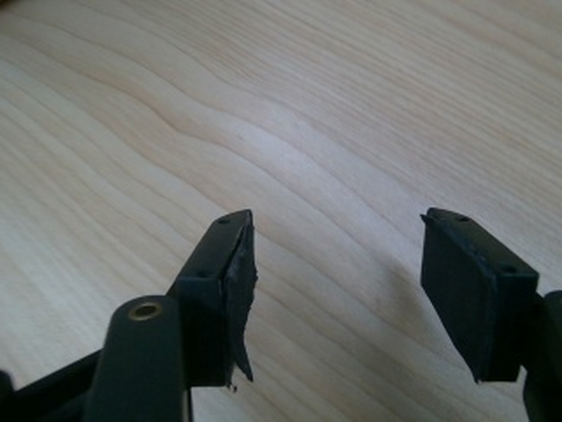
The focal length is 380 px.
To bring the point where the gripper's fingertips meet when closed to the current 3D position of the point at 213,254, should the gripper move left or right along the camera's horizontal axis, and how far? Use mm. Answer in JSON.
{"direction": "left", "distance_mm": 30}

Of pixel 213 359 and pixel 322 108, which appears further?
pixel 322 108

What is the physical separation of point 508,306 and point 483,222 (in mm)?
62

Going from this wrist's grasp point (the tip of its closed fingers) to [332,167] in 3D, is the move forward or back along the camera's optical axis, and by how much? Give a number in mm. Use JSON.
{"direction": "forward", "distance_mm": 21}

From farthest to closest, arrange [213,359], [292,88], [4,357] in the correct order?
[292,88] > [4,357] > [213,359]

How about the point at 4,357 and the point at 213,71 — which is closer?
the point at 4,357

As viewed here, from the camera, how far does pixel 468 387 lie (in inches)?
4.02

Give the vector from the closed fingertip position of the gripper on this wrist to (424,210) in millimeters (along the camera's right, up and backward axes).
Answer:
(30, 7, -11)

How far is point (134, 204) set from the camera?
0.442 ft

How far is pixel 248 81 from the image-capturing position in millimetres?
150

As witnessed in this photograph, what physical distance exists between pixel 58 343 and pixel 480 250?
0.120 m

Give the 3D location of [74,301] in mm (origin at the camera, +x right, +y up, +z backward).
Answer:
(-64, -28, -124)

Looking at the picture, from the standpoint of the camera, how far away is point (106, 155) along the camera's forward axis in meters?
0.144

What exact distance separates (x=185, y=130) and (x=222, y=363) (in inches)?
3.81

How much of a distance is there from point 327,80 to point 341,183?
0.045m

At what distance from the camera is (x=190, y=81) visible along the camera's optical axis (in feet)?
0.502

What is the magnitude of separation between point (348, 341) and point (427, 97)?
0.093 m

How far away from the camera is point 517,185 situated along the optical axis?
0.122 m

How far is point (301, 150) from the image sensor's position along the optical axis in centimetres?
13.6

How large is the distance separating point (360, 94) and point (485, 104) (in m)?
0.046

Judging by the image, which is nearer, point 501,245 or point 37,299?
point 501,245

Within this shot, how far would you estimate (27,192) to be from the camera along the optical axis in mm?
141

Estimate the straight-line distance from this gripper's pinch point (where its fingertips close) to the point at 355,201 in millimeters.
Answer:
20

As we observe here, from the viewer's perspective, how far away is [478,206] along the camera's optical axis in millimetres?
121

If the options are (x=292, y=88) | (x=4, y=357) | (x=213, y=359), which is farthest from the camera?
(x=292, y=88)

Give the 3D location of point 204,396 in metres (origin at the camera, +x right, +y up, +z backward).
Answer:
(-0.021, -0.052, -0.108)

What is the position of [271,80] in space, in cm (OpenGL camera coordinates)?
(-0.3, 5.1, -14.9)
